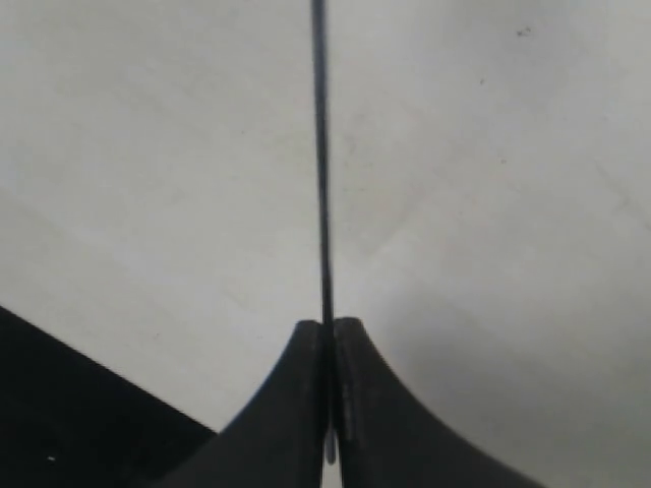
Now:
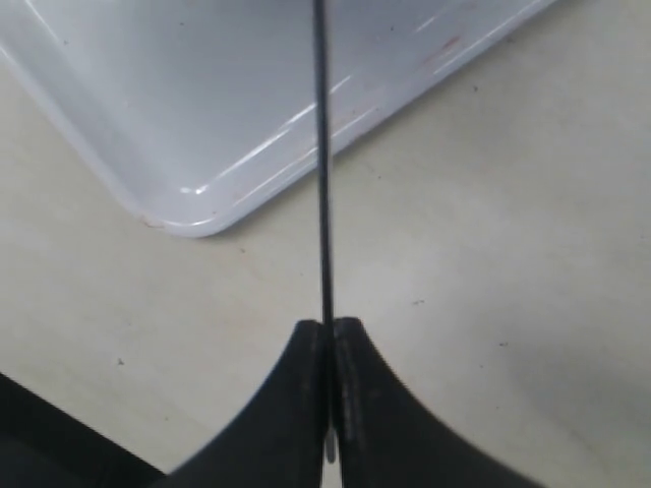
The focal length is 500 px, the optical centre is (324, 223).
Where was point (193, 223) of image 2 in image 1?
out of view
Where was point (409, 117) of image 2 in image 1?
out of view
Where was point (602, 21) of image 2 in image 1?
out of view
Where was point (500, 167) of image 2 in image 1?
out of view
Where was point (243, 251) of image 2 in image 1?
out of view
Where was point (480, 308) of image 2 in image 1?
out of view
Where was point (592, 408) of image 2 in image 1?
out of view
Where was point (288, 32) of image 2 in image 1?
out of view
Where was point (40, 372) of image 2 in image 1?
out of view
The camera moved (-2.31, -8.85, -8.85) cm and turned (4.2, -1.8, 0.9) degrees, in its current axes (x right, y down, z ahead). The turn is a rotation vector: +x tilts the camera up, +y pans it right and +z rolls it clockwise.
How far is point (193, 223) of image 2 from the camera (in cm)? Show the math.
Match in image 1: out of view, so can't triangulate
Depth ≈ 20.6 cm
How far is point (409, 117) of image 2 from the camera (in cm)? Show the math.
Match in image 1: out of view, so can't triangulate
Depth ≈ 18.7 cm
